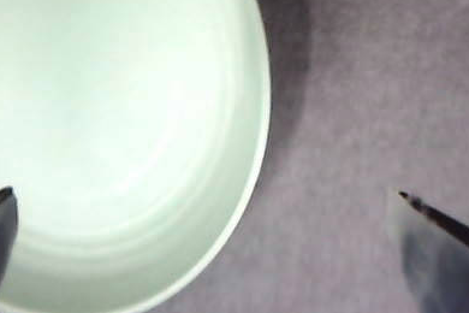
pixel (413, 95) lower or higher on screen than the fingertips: Higher.
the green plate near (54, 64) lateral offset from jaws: Left: 72 mm.
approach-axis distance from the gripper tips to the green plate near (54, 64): 117 mm.
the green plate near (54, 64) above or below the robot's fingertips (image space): Above.
